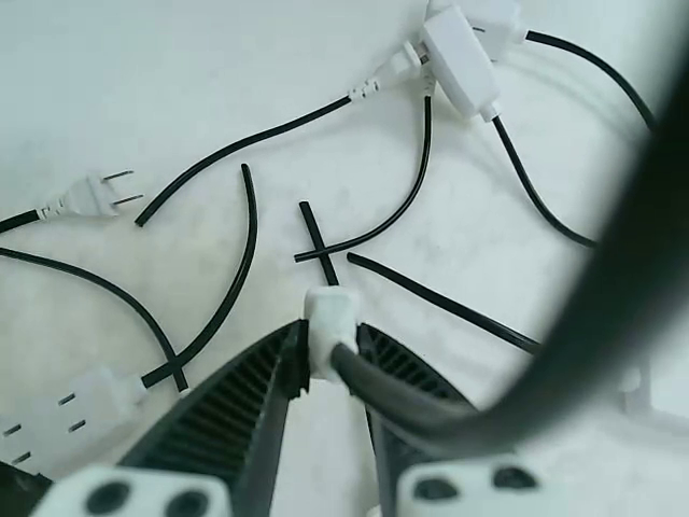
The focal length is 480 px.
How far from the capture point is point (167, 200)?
24.6 cm

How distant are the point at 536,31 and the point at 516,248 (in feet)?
0.453

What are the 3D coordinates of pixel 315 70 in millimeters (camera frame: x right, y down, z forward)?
(-22, -106, 274)

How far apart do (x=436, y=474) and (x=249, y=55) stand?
26.3 cm

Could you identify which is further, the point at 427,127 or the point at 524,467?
the point at 427,127

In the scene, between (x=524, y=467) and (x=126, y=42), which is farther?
(x=126, y=42)

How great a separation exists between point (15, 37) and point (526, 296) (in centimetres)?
32.6

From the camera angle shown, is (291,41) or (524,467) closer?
(524,467)

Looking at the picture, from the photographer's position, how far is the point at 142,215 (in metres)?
0.238

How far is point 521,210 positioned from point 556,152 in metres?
0.040

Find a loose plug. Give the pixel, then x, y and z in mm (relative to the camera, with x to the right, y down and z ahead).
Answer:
(92, 196), at (-129, -31, 239)

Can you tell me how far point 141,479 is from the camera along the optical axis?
0.238 ft

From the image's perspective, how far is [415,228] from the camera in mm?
237

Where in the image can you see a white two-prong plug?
(328, 312)

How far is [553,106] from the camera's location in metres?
0.262

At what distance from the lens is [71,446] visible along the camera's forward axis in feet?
0.664

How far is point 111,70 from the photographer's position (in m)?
0.276

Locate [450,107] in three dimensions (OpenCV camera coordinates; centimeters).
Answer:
(5.2, -8.2, 26.3)

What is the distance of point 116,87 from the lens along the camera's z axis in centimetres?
27.2
